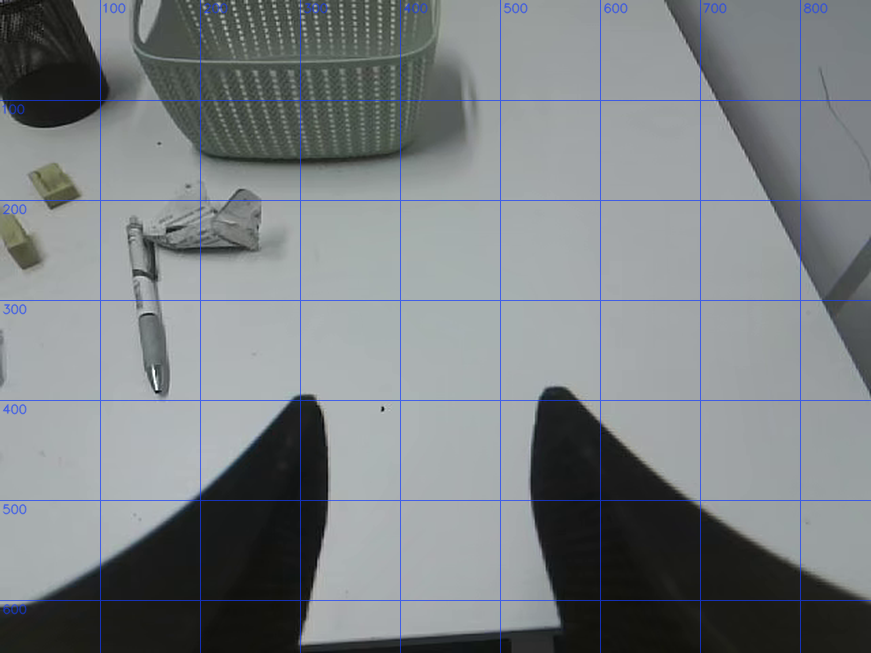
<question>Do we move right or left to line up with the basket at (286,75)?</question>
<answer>Left</answer>
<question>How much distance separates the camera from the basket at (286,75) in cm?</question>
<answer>43.2 cm</answer>
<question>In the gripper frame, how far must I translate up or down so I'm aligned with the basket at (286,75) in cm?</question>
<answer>2.7 cm up</answer>
